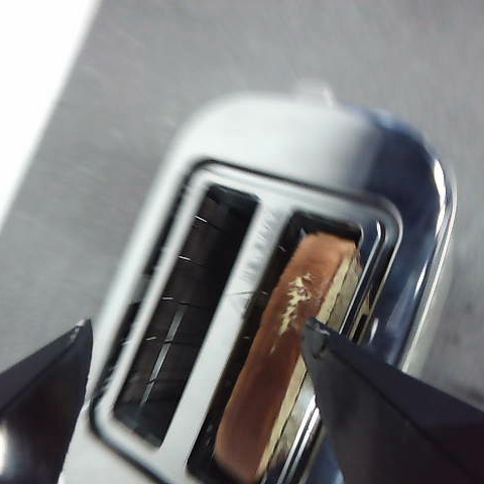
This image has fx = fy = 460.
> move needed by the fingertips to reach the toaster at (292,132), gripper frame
right by 1.9 in; up by 1.6 in; forward by 5.2 in
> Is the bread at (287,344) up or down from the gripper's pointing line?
down
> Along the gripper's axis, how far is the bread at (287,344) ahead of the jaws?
1.2 in
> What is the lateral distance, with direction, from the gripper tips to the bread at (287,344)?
right by 1.3 in
